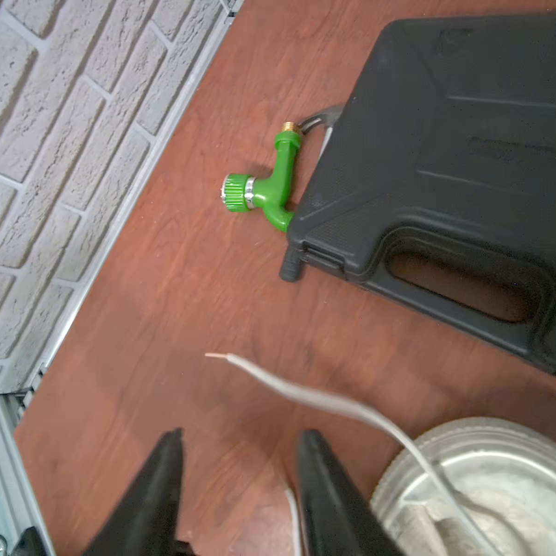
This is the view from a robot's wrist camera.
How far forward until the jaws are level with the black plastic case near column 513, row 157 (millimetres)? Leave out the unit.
122
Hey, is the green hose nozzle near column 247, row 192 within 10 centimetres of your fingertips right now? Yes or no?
No.
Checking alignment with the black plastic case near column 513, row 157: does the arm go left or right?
right
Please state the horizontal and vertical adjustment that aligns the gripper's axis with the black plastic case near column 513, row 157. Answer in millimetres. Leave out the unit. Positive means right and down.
[150, -64]
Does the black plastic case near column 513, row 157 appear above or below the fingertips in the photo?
Above.
